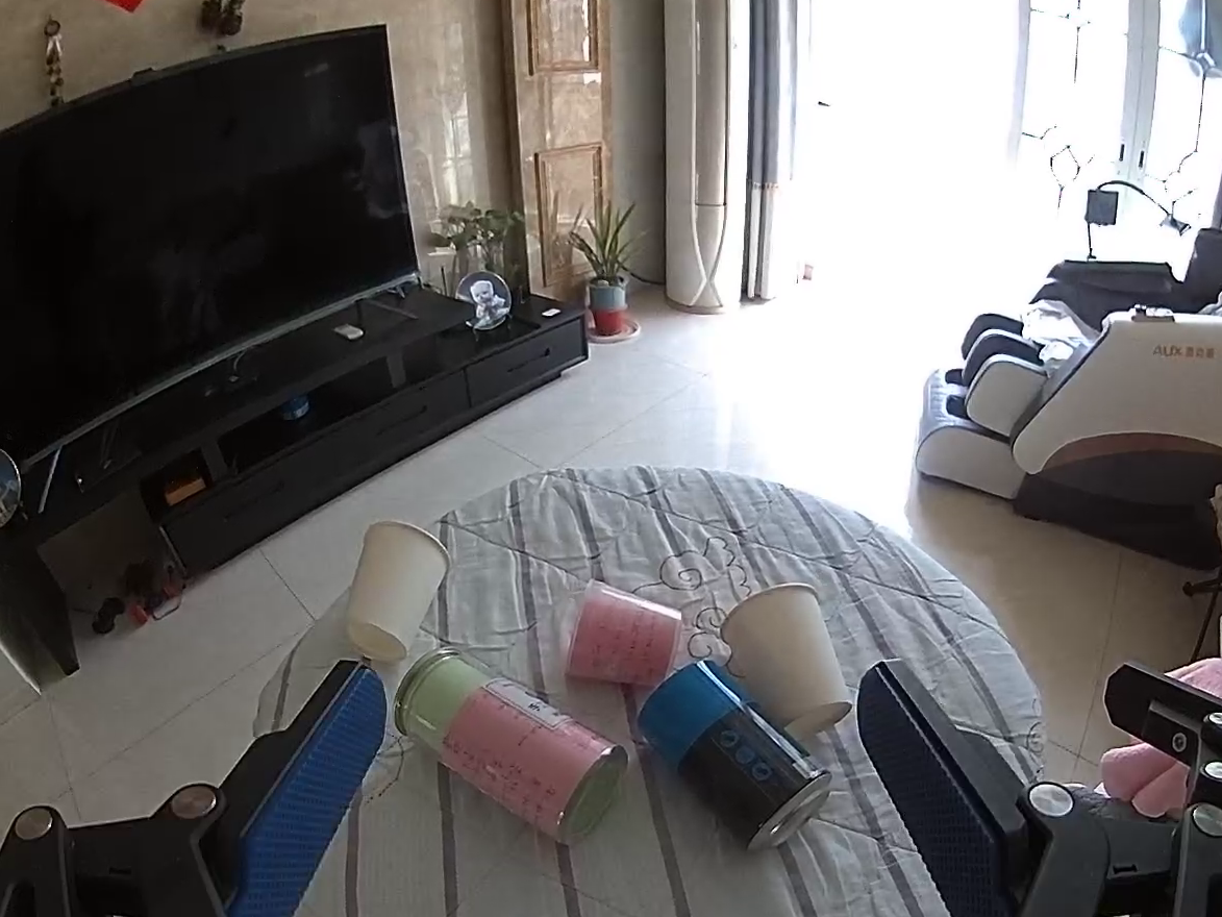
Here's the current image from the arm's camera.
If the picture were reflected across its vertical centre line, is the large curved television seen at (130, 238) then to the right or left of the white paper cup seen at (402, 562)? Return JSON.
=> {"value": "right"}
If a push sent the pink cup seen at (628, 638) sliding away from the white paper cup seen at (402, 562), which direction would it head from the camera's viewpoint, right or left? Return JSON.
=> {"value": "right"}
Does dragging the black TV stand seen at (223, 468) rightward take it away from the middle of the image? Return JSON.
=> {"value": "no"}
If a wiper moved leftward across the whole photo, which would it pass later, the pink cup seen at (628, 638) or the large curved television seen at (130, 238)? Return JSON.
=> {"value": "the large curved television"}
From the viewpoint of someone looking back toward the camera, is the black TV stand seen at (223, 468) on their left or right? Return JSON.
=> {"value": "right"}
